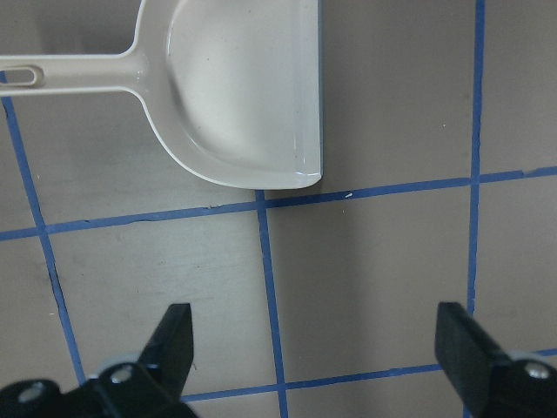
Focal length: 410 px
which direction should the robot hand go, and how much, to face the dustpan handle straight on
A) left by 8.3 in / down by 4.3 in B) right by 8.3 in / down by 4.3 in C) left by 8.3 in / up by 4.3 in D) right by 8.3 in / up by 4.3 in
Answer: C)
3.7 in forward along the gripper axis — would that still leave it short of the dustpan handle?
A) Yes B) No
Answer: A)
